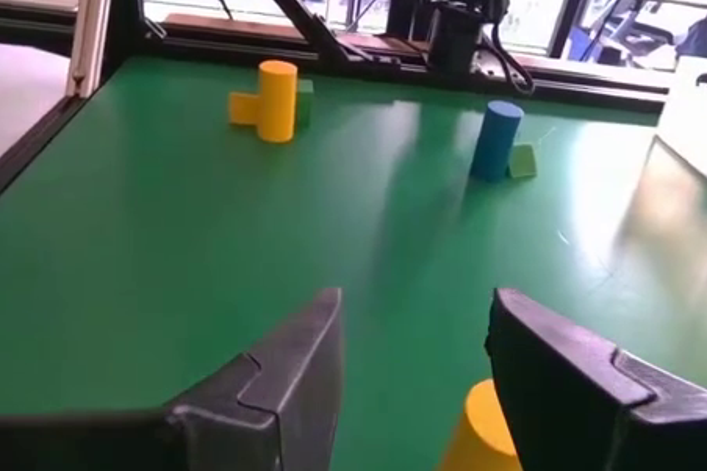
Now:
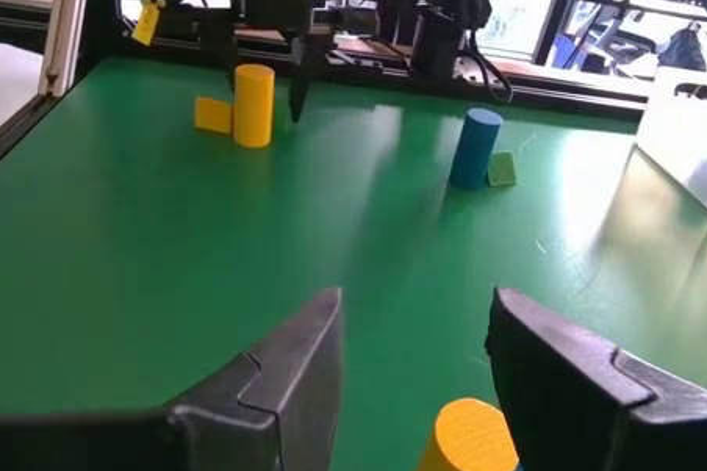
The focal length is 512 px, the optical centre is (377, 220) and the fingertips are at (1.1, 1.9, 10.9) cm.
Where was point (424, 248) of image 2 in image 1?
[446, 239]
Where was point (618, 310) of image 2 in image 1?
[642, 300]
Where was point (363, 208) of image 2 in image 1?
[383, 202]
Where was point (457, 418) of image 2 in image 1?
[488, 398]
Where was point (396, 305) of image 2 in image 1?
[418, 296]
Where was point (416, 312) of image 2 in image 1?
[439, 302]
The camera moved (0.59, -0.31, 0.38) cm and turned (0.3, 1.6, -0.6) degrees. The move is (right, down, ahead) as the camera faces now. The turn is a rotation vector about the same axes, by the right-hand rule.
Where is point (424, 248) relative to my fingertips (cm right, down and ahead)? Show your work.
Same point in image 1: (446, 239)
Lens distortion: small
Without the rotation = (446, 239) rotated by (-0.3, -1.6, 0.6) degrees = (431, 242)
Disparity in x = 431 - 424 = 7 px, too small to triangulate
Depth ≈ 35.0 cm
Right of the camera = (x - centre x) · depth / focal length = (424 - 377) · 35.0 / 512 = 3.2 cm
Down from the camera = (y - centre y) · depth / focal length = (248 - 220) · 35.0 / 512 = 1.9 cm
Offset = (right, down, depth) - fingertips = (3.2, 1.9, 35.0) - (1.1, 1.9, 10.9) = (2.1, 0.0, 24.1) cm
Between the fingers? no
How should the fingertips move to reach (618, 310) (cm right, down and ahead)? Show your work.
Same point in image 1: (642, 300)
Lens distortion: small
Without the rotation = (642, 300) rotated by (-0.3, -1.6, 0.6) degrees = (623, 304)
Disparity in y = 304 - 310 = -6 px, too small to triangulate
Depth ≈ 33.2 cm
Right of the camera = (x - centre x) · depth / focal length = (618 - 377) · 33.2 / 512 = 15.6 cm
Down from the camera = (y - centre y) · depth / focal length = (310 - 220) · 33.2 / 512 = 5.8 cm
Offset = (right, down, depth) - fingertips = (15.6, 5.8, 33.2) - (1.1, 1.9, 10.9) = (14.5, 3.9, 22.3) cm
Between the fingers? no
